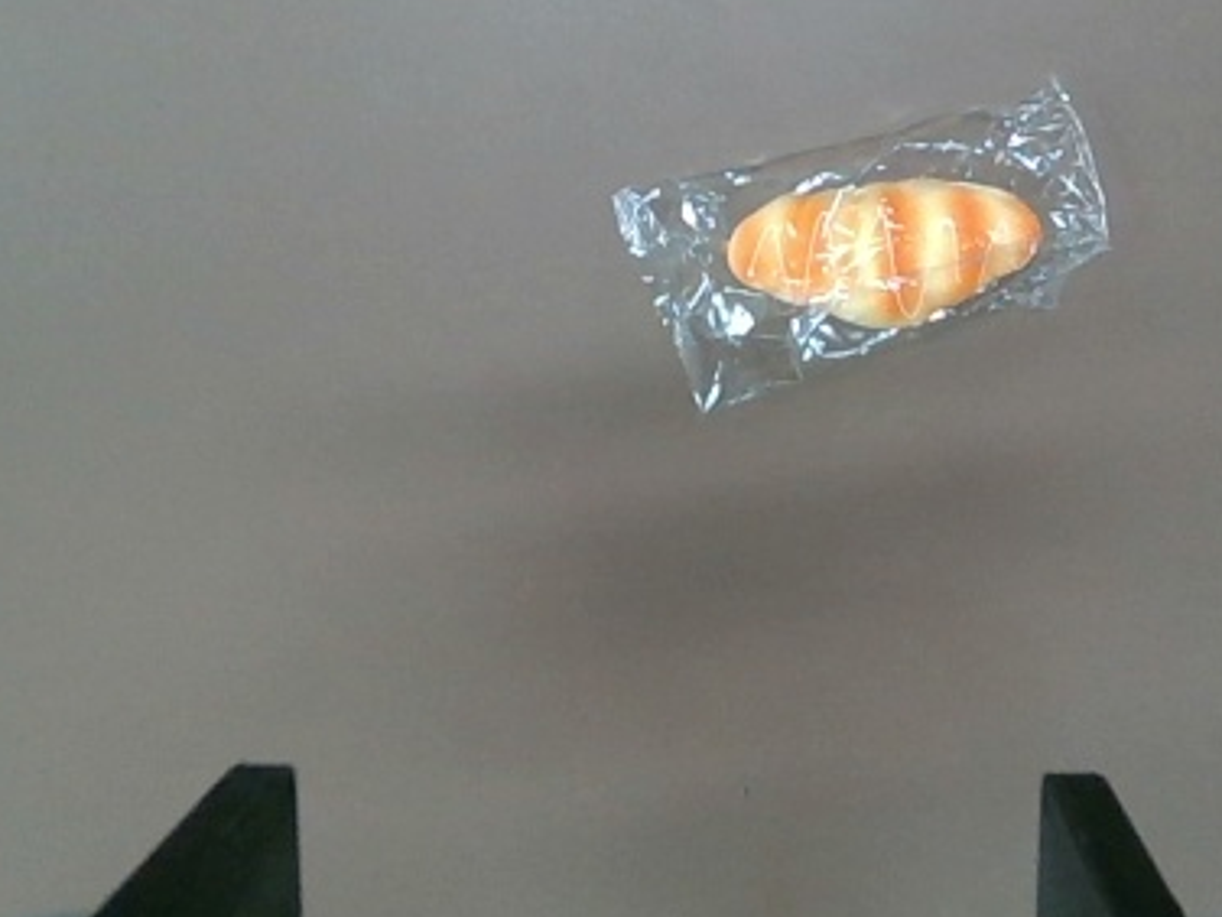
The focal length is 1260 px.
### Does the wrapped bun at (879,245) surpass 5.7 in in width? Answer yes or no.
No.

### Whats the length of the wrapped bun at (879,245)
[inches] Digits only.
5.3

### Depth estimate for the wrapped bun at (879,245), please. [inches] Digits only.
21.3

